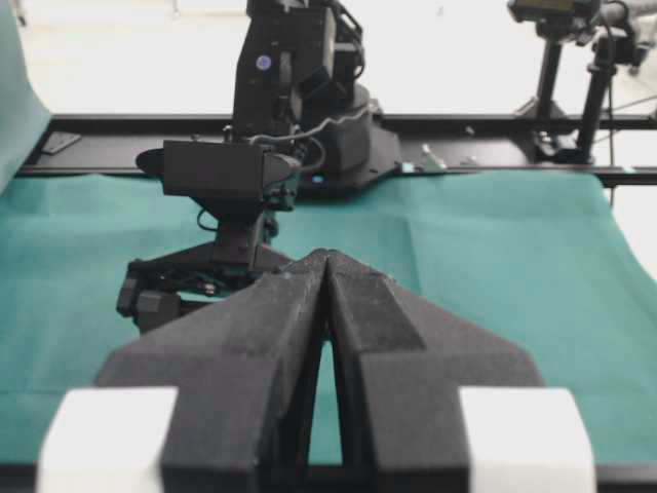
Operator: Give me the range from the camera to the spot at pixel (575, 287).
A: 94.7 cm
B: 55.2 cm
C: 162.3 cm
D: 278.3 cm
Robot: B
Operator: How far does the spot at pixel (318, 159) lie from the point of view of this shot?
A: 119.6 cm
B: 63.8 cm
C: 224.3 cm
D: 420.5 cm
Robot: B
Operator: I want to know how far the spot at pixel (591, 255) is from the camera.
A: 58.9 cm
B: 117.5 cm
C: 234.6 cm
D: 29.5 cm
Robot: A
